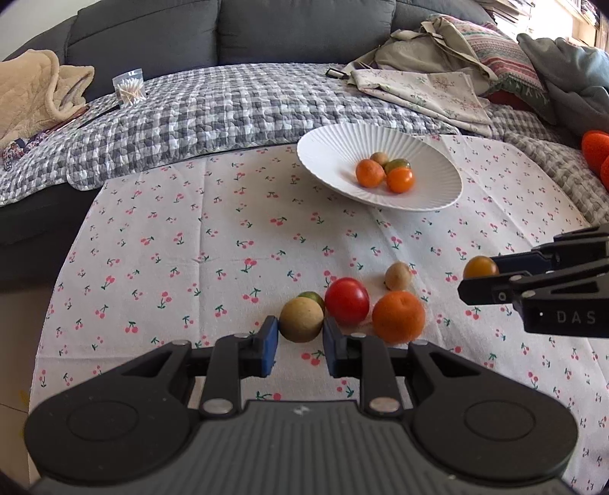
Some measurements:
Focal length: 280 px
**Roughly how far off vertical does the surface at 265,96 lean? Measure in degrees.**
Roughly 81°

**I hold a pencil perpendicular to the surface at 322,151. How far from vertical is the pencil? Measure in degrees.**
Roughly 28°

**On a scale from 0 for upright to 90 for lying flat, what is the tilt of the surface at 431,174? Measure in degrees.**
Roughly 65°

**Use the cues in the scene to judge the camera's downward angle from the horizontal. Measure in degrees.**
Roughly 47°

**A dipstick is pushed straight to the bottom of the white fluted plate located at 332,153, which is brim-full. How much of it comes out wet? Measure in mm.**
Roughly 35 mm

